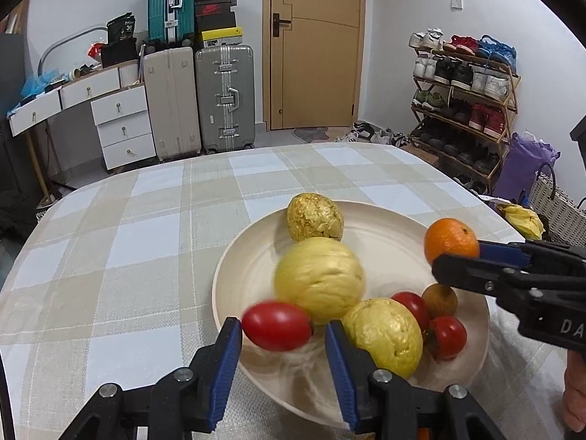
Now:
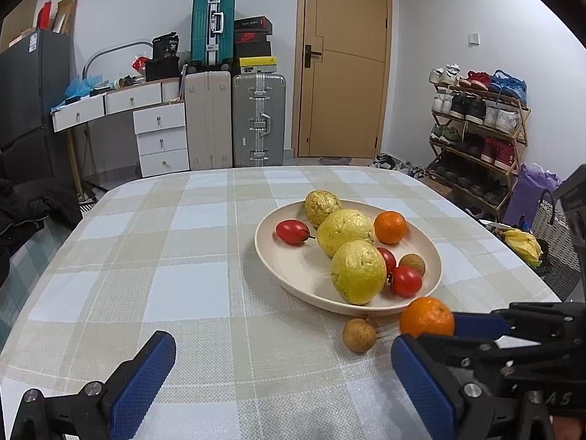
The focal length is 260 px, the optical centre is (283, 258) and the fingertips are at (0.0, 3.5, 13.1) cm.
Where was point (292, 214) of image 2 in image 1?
[269, 231]
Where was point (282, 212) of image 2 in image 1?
[256, 230]
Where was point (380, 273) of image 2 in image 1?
[420, 354]
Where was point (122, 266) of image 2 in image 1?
[53, 336]
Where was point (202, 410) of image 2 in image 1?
out of view
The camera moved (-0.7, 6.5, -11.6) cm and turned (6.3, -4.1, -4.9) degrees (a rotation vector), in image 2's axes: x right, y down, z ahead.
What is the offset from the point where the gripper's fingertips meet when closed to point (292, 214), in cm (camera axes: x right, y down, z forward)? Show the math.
In image 1: (269, 231)
Lens distortion: small
Corrected for the turn = (269, 231) rotated by (-6.3, 4.1, 4.9) degrees = (289, 259)
Disparity in y = 259 - 214 = 45 px
Pixels from centre = 259 - 258 = 1 px
Depth = (focal length * move down - pixels from centre * move ahead) / disparity = (260 * 6.5 - 1 * (-11.6)) / 45 = (1690 - (-11.6)) / 45 = 1701.6 / 45 = 37.8 cm
Right of the camera = (x - centre x) * depth / focal length = (292 - 283) * 37.8 / 260 = 1.3 cm
Down from the camera = (y - centre y) * depth / focal length = (214 - 258) * 37.8 / 260 = -6.4 cm
Offset = (right, down, depth) - fingertips = (1.3, -6.4, 37.8) - (0.0, 3.5, 13.1) = (1.3, -9.9, 24.7) cm
Is that point where the fingertips would close? no
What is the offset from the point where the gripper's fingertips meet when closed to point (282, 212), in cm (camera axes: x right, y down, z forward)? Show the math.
In image 1: (256, 230)
Lens distortion: small
Corrected for the turn = (256, 230) rotated by (-6.3, 4.1, 4.9) degrees = (276, 257)
Disparity in y = 257 - 212 = 45 px
Pixels from centre = 257 - 258 = -1 px
Depth = (focal length * move down - pixels from centre * move ahead) / disparity = (260 * 6.5 - (-1) * (-11.6)) / 45 = (1690 - 11.6) / 45 = 1678.4 / 45 = 37.3 cm
Right of the camera = (x - centre x) * depth / focal length = (282 - 283) * 37.3 / 260 = -0.1 cm
Down from the camera = (y - centre y) * depth / focal length = (212 - 258) * 37.3 / 260 = -6.6 cm
Offset = (right, down, depth) - fingertips = (-0.1, -6.6, 37.3) - (0.0, 3.5, 13.1) = (-0.1, -10.1, 24.2) cm
Is that point where the fingertips would close? no
